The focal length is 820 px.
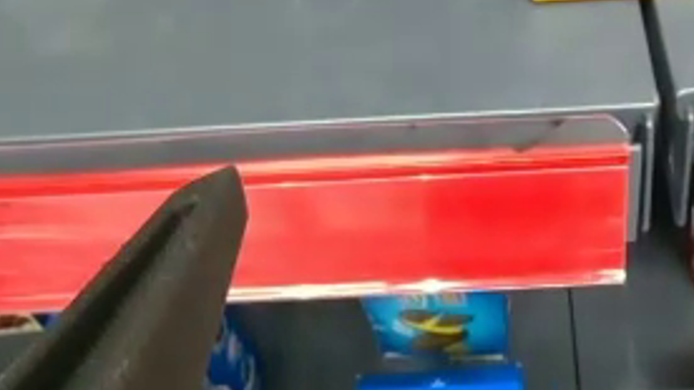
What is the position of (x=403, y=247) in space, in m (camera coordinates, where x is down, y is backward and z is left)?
(0.014, -0.217, -0.015)

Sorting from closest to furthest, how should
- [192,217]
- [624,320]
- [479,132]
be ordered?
[192,217] < [479,132] < [624,320]

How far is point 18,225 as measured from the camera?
22.9 cm

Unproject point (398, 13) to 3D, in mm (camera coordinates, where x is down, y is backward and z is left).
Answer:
(-50, -232, -15)

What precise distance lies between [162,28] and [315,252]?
3.11 inches

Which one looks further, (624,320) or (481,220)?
(624,320)

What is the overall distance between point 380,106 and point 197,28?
6.3cm

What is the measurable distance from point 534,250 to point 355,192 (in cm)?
4.9

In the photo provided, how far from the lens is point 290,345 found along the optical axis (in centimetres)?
62.4

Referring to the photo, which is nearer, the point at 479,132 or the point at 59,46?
the point at 479,132

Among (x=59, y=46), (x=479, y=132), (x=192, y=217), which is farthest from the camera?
(x=59, y=46)

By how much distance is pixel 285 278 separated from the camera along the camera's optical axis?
0.227 meters

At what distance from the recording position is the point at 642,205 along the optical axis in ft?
0.662

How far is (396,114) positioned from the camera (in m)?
0.210

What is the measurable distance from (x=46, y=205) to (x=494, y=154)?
113mm

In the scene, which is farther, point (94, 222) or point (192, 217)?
point (94, 222)

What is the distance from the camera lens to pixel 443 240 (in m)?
0.214

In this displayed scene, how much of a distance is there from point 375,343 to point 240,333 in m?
0.096

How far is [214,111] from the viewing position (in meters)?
0.223

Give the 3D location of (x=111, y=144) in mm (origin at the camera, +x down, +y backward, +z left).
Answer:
(-12, -224, 58)

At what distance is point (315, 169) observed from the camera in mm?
211

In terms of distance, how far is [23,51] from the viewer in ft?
0.823

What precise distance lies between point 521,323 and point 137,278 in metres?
0.530
